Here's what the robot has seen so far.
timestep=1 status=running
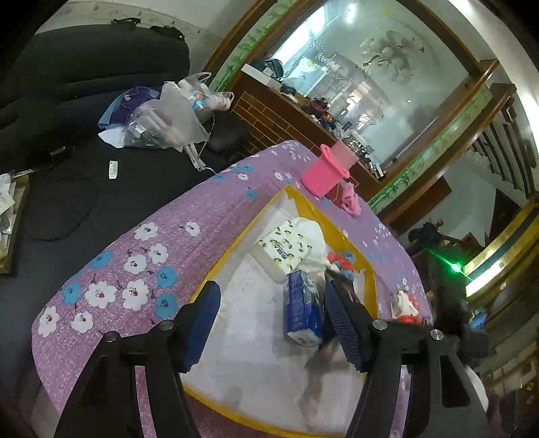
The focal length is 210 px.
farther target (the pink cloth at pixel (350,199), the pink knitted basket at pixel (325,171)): the pink cloth
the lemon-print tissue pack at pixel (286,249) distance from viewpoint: 25 cm
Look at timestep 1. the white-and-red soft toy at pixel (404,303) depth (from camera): 38 cm
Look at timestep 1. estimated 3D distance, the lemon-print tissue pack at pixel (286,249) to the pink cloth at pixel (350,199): 41 cm
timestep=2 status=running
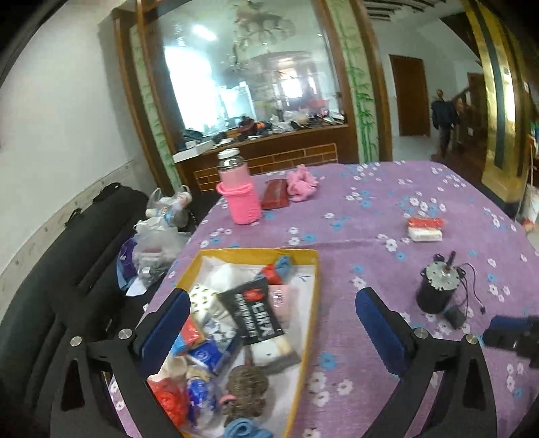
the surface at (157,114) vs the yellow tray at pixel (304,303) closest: the yellow tray at pixel (304,303)
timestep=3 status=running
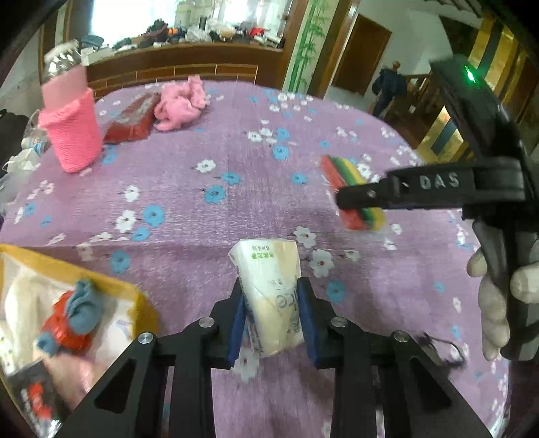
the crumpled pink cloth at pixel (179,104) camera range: 23 cm
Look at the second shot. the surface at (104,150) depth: 105 cm
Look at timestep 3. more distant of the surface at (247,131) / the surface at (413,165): the surface at (413,165)
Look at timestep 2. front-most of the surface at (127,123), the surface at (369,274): the surface at (369,274)
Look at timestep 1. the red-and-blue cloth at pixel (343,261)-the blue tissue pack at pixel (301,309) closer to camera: the blue tissue pack
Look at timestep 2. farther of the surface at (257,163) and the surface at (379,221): the surface at (257,163)
